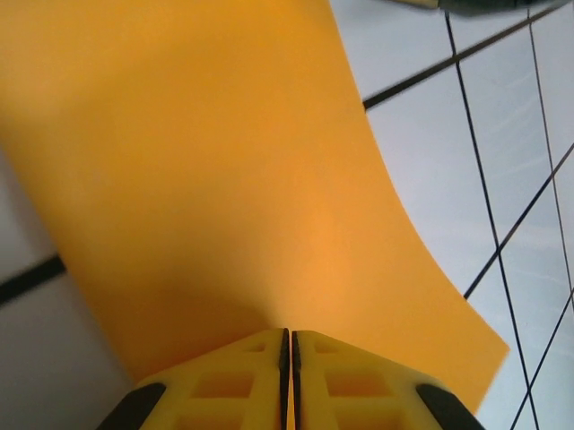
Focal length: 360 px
* **measured depth of pixel (x=484, y=118):** 17.5 centimetres
* **front-most of pixel (x=338, y=309), pixel (x=500, y=306):** pixel (x=338, y=309)
* **distance between pixel (x=123, y=66) and pixel (x=338, y=309):** 8.8 centimetres
* **lens-to-pixel (x=123, y=66) distance:** 7.2 centimetres
* **farther item, pixel (x=435, y=129) vs pixel (x=569, y=222):** pixel (x=569, y=222)
* **pixel (x=498, y=237) distance to camera:** 18.6 centimetres
* **pixel (x=484, y=118) ↔ pixel (x=569, y=222) distance:** 15.7 centimetres
